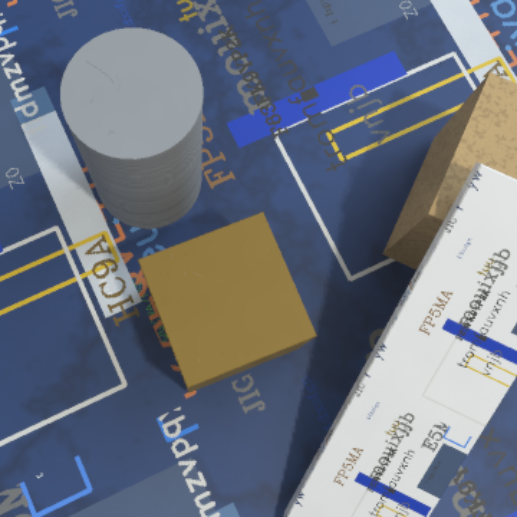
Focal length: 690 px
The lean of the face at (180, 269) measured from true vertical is 90°.
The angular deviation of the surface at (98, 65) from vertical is 90°.
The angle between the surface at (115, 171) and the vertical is 0°.
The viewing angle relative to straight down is 14°.
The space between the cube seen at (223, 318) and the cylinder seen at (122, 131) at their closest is 2 cm.
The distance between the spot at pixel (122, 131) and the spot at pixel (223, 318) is 7 cm.
